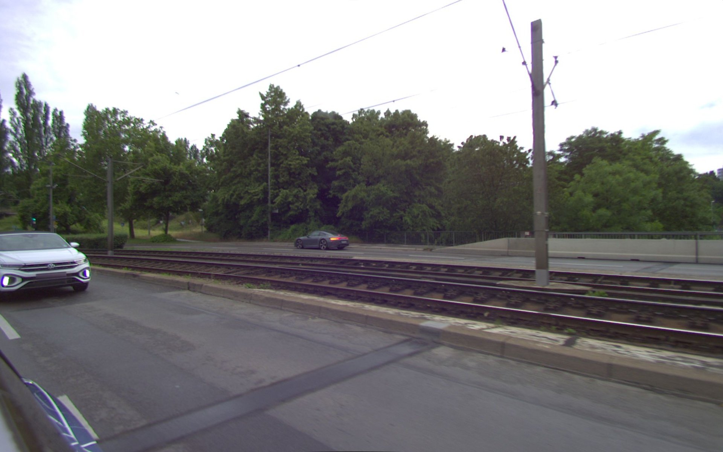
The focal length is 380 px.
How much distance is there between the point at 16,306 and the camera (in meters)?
7.79

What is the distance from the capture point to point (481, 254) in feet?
67.4

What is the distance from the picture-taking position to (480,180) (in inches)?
951

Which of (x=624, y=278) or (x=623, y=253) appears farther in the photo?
(x=623, y=253)

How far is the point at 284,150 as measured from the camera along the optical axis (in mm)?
35386

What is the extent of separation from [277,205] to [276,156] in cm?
673

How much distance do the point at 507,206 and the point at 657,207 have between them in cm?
1310

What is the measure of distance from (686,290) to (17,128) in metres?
97.4

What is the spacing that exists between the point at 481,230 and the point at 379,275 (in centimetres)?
1551

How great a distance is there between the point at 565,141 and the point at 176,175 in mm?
38296

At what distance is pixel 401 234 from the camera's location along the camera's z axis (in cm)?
3084

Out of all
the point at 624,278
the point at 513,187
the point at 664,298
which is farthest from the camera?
the point at 513,187

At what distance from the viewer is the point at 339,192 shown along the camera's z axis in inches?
1391

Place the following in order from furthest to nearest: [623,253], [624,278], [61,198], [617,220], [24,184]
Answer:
[24,184], [61,198], [617,220], [623,253], [624,278]

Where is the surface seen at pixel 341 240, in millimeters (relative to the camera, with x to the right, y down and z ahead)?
(-915, 994, 24353)

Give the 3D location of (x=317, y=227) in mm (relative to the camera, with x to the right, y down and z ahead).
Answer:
(-3651, 226, 35815)

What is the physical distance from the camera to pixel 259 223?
1403 inches

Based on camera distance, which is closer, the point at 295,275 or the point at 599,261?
the point at 295,275

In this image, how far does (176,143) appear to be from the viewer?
1784 inches

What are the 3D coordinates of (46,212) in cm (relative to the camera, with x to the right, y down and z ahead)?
(-5157, -194, 6266)

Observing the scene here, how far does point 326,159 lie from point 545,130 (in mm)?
29771

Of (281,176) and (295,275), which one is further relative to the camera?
(281,176)

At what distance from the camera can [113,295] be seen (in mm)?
8846
